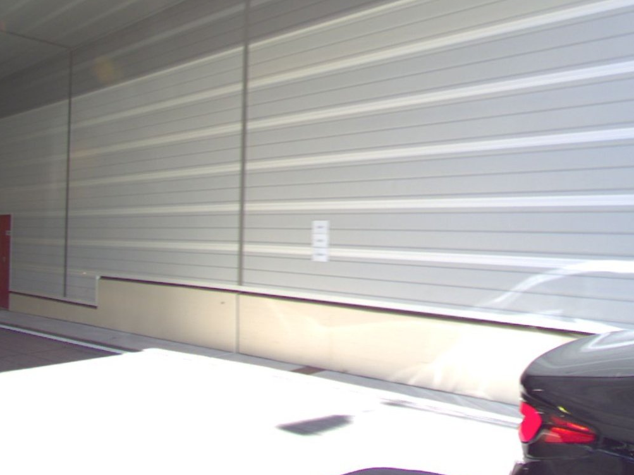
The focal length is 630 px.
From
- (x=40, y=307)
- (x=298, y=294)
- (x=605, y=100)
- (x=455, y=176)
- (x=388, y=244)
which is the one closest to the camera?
(x=605, y=100)

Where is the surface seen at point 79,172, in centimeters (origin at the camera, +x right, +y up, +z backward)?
(-411, 111, -1121)

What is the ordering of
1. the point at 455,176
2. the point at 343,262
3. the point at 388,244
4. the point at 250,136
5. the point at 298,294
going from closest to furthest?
the point at 455,176 → the point at 388,244 → the point at 343,262 → the point at 298,294 → the point at 250,136

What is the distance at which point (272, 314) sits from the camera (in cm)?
758

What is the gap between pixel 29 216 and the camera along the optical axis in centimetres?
1268

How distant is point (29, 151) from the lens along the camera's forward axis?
12.7m

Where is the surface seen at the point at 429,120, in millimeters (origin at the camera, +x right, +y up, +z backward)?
(1094, 1097, -6027)

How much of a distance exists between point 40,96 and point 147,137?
4159 mm

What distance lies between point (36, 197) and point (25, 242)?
95 centimetres

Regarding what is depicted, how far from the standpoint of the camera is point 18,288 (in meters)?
13.0

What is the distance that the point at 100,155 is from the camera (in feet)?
35.1

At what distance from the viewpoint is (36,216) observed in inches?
490

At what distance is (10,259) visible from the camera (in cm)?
1323

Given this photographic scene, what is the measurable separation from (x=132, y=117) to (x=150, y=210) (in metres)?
1.56

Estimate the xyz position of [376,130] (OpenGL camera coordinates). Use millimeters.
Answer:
(622, 1082, -6502)

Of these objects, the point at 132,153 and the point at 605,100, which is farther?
the point at 132,153

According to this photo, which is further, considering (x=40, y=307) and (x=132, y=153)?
(x=40, y=307)

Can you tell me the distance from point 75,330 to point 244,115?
496 centimetres

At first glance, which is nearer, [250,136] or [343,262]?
[343,262]

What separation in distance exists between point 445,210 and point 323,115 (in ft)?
6.44

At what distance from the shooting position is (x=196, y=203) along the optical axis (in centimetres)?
874

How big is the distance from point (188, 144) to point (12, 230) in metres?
6.27

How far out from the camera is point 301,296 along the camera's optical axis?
7.24 meters
